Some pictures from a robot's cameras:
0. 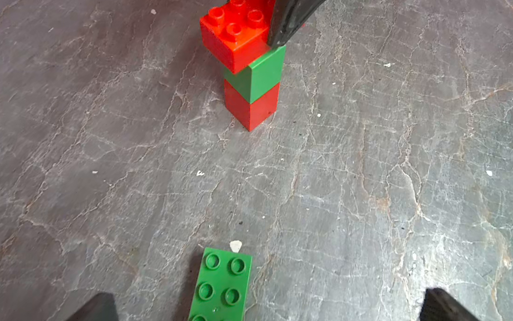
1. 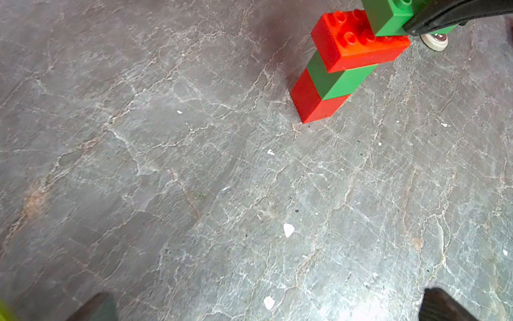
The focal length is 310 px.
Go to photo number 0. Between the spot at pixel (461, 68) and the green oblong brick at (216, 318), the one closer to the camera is the green oblong brick at (216, 318).
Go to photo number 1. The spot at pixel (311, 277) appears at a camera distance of 23 cm.
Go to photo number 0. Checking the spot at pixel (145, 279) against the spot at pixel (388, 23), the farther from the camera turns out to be the spot at pixel (388, 23).
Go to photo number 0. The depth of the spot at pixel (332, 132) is 27 cm.
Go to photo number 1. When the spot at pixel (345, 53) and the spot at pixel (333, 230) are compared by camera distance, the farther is the spot at pixel (333, 230).
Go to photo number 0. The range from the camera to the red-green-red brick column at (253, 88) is 21 cm.
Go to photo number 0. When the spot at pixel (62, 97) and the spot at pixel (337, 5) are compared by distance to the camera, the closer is the spot at pixel (62, 97).
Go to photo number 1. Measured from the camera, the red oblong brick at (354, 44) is 19 cm away.
